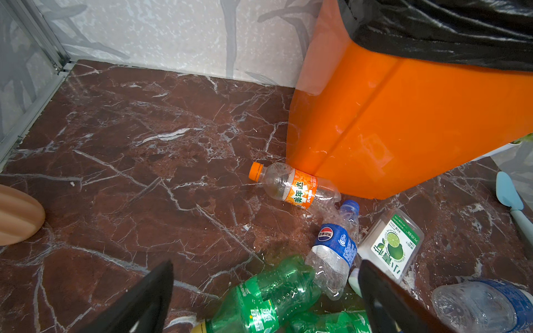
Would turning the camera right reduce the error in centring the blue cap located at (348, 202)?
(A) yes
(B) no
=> A
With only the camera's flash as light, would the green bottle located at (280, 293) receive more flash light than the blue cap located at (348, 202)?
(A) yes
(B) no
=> A
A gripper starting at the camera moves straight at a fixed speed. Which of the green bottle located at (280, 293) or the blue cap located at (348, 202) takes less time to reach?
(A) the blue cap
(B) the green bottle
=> B
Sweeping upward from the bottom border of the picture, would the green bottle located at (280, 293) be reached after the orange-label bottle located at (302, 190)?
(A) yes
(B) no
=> B
